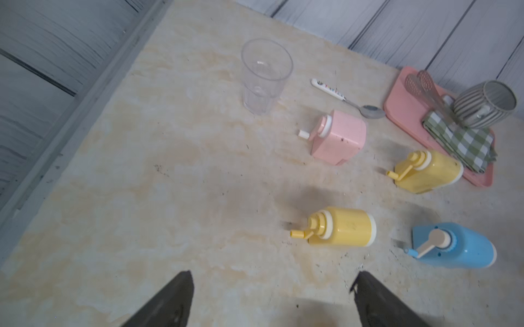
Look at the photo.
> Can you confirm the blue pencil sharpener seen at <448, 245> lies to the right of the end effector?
Yes.
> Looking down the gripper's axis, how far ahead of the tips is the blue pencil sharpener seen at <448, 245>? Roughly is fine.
Roughly 12 cm.
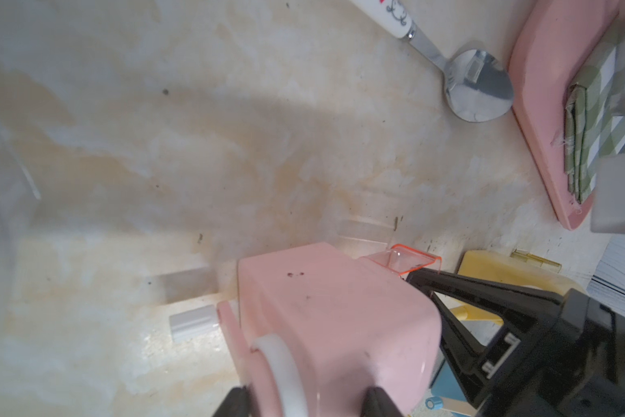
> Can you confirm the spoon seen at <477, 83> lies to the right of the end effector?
Yes.
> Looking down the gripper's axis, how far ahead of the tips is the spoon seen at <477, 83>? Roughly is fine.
Roughly 13 cm.
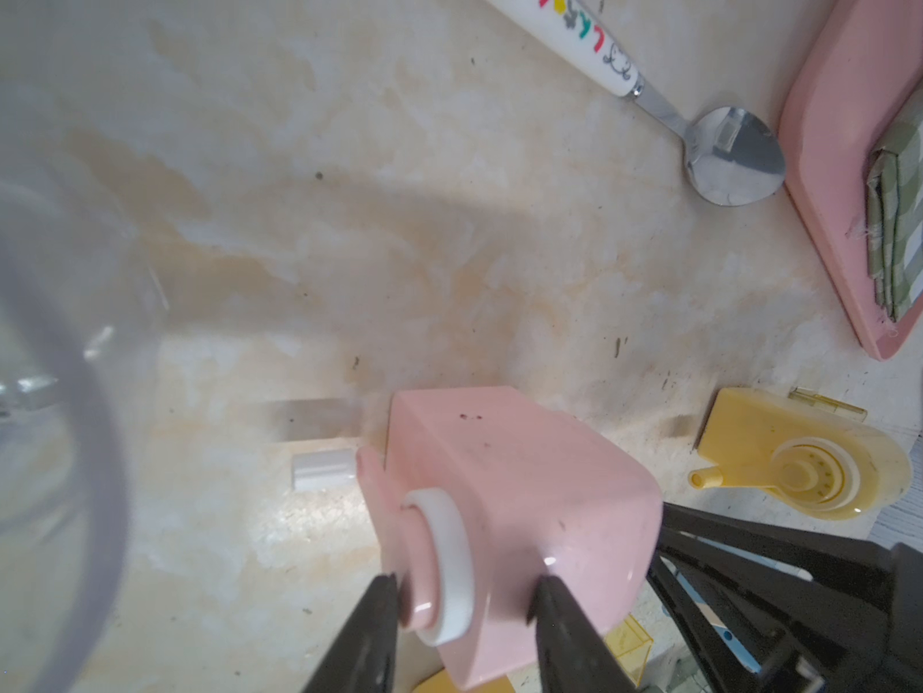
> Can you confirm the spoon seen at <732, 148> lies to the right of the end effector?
Yes.
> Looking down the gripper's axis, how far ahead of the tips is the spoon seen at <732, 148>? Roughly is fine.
Roughly 13 cm.
